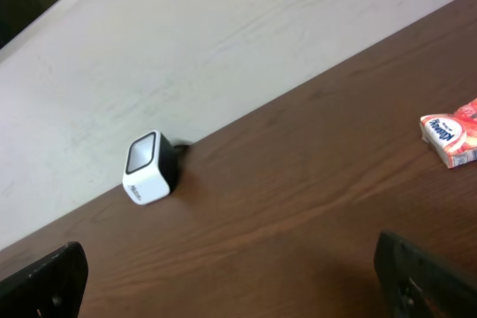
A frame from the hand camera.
Forward distance along the tool axis, fingertips to the small snack packet at (467, 135)? In inches, please. About 6.6 inches
How far is the small snack packet at (467, 135) laterally from where the fingertips are? In inches, please. 8.5 inches right
